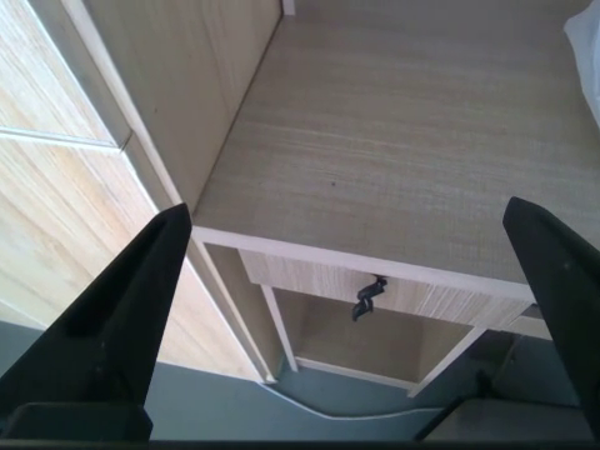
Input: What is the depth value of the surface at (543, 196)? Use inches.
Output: 14.1 inches, roughly.
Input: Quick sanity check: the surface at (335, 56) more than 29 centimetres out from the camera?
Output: yes
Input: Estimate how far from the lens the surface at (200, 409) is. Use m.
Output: Approximately 0.923 metres.
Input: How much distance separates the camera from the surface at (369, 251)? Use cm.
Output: 33.5 centimetres from the camera.
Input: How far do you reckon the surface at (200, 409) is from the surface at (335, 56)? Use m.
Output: Best guess: 0.811 metres.
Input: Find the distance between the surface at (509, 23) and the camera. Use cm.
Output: Maybe 48.7 centimetres.
